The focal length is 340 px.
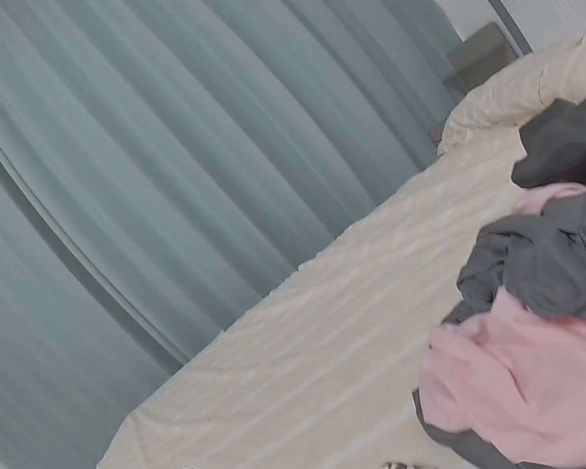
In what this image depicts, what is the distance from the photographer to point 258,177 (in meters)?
1.272

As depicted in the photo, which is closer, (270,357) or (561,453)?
(561,453)

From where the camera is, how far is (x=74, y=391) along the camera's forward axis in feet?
4.605

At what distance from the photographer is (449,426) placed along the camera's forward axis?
0.172 m

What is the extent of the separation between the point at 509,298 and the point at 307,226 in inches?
43.54

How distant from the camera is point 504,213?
39.2 centimetres

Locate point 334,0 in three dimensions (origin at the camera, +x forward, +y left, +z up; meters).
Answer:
(1.231, -0.130, 0.924)

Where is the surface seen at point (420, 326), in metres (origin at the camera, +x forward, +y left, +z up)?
(0.327, -0.132, -0.094)

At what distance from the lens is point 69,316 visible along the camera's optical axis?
1350 mm

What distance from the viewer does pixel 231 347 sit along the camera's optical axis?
2.706 feet

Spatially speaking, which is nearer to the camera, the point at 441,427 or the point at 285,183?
the point at 441,427

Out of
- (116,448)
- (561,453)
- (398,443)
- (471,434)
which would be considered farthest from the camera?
(116,448)

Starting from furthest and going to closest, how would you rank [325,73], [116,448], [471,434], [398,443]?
[325,73] → [116,448] → [398,443] → [471,434]

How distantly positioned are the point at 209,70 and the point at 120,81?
1.141 ft

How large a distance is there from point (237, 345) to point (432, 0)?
1.480 metres

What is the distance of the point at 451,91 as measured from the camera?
1.298 m

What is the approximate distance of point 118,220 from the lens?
130.1 cm

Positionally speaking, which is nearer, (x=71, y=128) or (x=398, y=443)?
(x=398, y=443)

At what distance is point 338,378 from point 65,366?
1585 millimetres

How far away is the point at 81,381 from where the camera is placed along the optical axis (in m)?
1.393

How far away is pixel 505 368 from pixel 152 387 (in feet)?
5.123

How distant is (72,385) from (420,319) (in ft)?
5.641

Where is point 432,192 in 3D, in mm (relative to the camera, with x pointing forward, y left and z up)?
(668, -284, 94)
